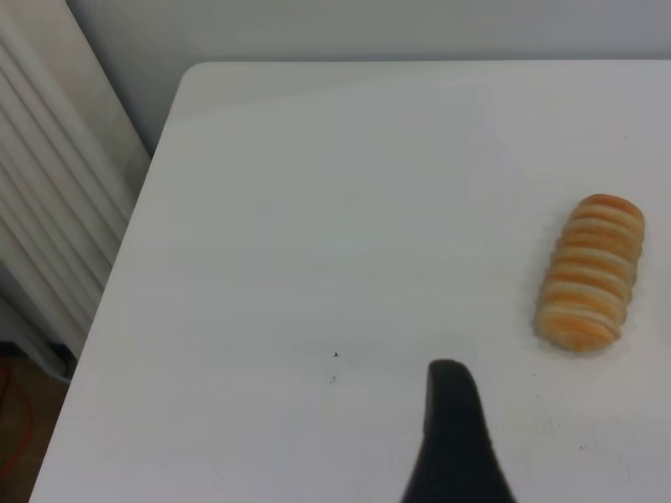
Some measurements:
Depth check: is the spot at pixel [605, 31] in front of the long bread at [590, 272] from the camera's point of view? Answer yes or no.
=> no
